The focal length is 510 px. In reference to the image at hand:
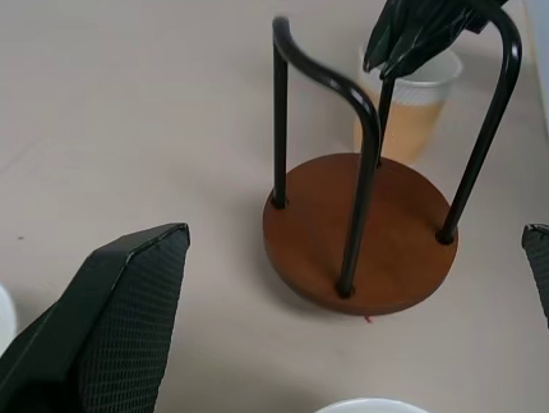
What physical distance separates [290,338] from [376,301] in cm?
6.1

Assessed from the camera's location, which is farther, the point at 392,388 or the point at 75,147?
the point at 75,147

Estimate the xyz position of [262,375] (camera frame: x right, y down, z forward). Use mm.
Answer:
(-6, 89, 265)

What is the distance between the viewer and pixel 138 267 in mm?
78

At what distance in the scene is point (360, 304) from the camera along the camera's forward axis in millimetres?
241

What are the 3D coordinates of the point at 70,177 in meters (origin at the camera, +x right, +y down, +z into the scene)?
(-0.143, -0.021, 0.362)

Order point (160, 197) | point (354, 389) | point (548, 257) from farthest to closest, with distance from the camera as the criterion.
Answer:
point (160, 197), point (354, 389), point (548, 257)

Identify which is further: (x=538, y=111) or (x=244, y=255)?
(x=538, y=111)

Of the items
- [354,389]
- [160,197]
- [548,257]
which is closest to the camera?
[548,257]

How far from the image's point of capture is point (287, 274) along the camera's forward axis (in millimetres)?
255

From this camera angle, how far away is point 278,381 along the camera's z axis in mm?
262

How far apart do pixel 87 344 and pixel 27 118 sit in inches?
15.49

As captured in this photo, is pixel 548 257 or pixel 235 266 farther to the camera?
pixel 235 266

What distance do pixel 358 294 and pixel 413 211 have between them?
6.7cm

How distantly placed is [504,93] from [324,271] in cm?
12.1

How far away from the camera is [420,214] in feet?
0.922

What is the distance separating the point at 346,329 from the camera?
28.2 cm

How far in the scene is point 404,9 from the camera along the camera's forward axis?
25.2 cm

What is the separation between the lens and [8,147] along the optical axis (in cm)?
38.0

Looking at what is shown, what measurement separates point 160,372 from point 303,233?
191mm

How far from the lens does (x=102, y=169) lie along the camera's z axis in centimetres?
36.8

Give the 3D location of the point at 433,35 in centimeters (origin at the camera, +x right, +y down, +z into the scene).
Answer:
(8.1, -8.8, 25.2)
